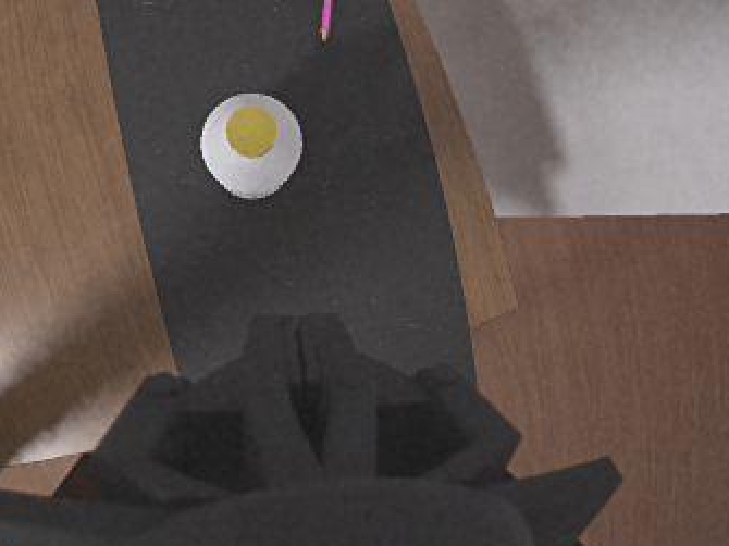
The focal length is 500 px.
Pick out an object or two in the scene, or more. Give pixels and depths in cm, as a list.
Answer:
- bottle (251,142): 27.5 cm

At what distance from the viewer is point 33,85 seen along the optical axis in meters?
0.367

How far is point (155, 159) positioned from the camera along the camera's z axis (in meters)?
0.402

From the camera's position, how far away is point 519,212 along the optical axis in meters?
1.034

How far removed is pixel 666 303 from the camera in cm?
153.4

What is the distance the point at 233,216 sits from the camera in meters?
0.423

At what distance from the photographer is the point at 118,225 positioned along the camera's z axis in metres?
0.401
